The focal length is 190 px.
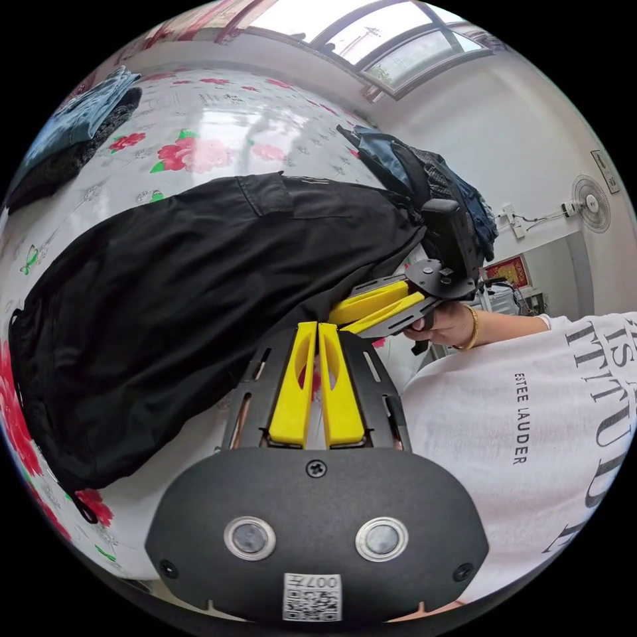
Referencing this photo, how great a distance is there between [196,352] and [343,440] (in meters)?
0.168

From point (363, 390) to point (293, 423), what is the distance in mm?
33

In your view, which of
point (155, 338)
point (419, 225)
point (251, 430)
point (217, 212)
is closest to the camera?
point (251, 430)

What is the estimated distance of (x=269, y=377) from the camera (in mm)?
81

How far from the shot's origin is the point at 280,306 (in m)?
0.232

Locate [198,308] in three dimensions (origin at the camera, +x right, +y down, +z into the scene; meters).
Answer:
(-0.127, -0.016, 0.170)

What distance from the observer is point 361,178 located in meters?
0.521

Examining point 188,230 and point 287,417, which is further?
point 188,230

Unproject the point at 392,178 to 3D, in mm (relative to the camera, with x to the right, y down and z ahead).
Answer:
(295, -598, 597)

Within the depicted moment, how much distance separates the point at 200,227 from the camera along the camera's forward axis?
0.600 feet

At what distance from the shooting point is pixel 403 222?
521mm

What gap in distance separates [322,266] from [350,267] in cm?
6.4

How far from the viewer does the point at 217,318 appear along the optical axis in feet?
0.592

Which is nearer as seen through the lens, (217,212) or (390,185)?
(217,212)

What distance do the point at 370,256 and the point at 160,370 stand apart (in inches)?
15.58

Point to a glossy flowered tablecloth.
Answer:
(219, 133)

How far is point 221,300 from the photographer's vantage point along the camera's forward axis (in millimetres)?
187

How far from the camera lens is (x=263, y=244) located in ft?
0.754
